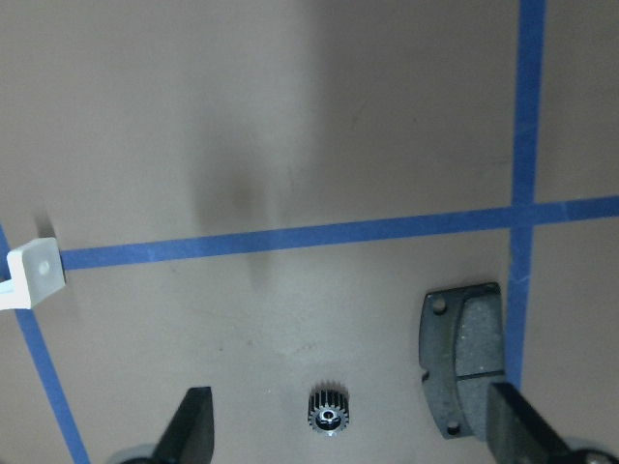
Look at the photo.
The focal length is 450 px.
Your fingertips get to the small black toothed bearing gear if you move the hand 0.2 inches to the left, 1.7 inches down and 2.7 inches forward.
